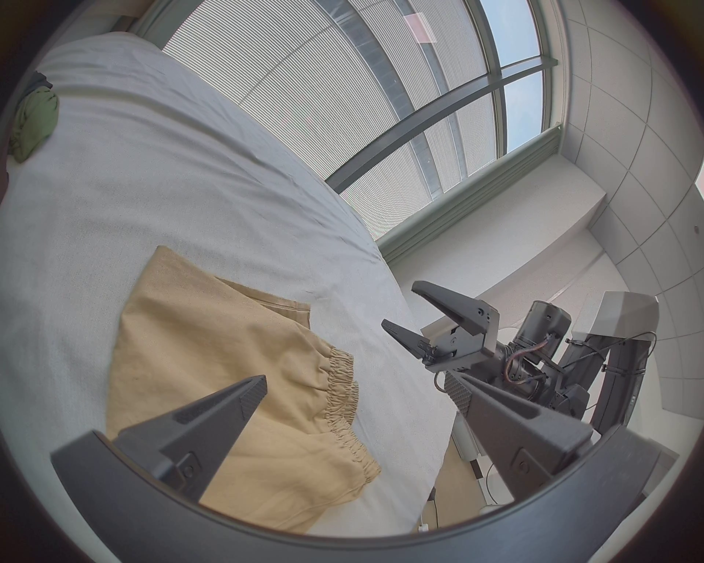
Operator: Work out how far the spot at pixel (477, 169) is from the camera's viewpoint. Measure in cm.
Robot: 151.3 cm
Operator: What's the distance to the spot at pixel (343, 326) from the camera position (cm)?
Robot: 36.7 cm
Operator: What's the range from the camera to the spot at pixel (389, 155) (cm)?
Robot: 119.2 cm
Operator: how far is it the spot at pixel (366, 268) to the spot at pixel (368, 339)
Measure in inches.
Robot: 14.9 in
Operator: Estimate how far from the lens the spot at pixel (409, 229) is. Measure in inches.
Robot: 66.4 in
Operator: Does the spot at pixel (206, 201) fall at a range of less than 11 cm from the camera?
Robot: no
